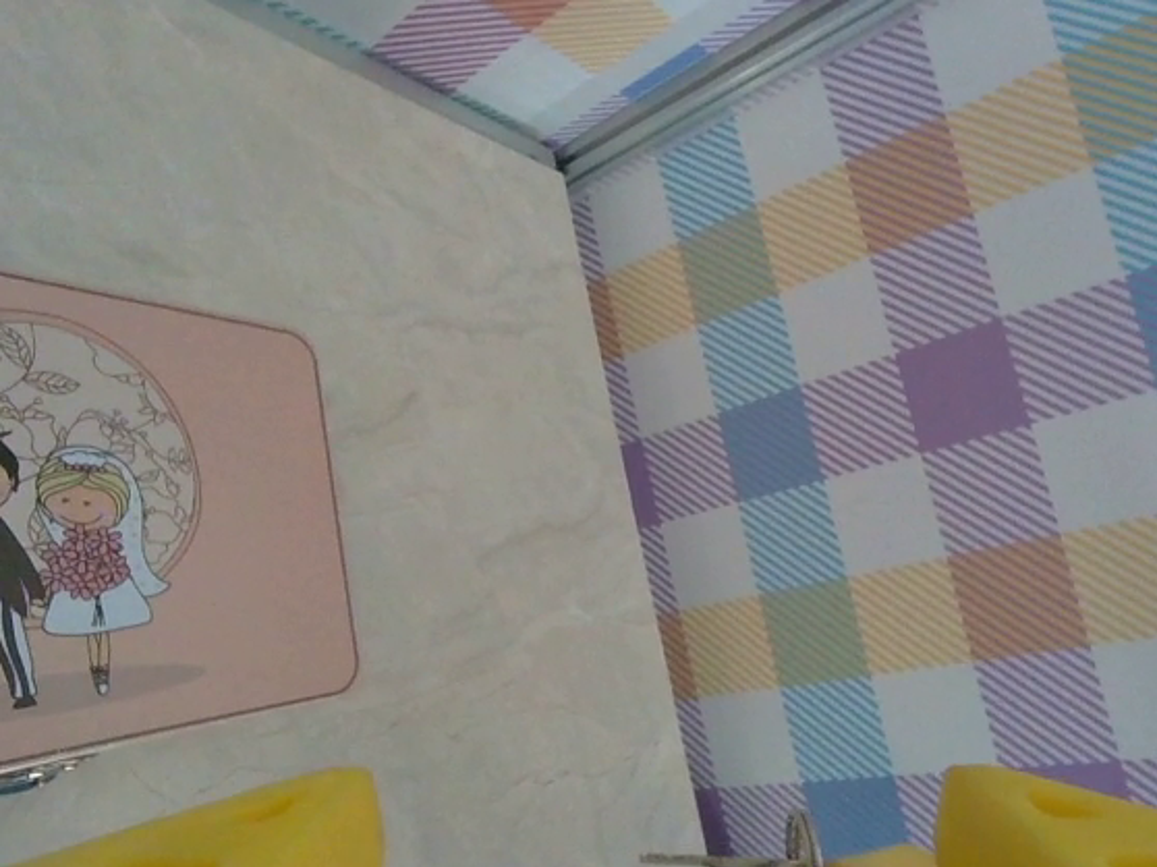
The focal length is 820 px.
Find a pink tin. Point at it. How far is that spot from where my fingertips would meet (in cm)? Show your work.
Where the fingertips would meet: at (658, 808), depth ≈ 9.3 cm
Pink tin: at (229, 517), depth ≈ 34.3 cm
Ahead = object depth - fingertip depth = 34.3 - 9.3 = 25.0 cm
Right of the fingertips ≈ -18.0 cm
Down from the fingertips ≈ -2.8 cm
Straight-line distance = √(ahead² + right² + down²) = √(25.0² + (-18.0)² + (-2.8)²) = 30.9 cm
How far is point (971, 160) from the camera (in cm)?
65.3
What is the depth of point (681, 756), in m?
0.729
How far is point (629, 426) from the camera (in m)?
0.838
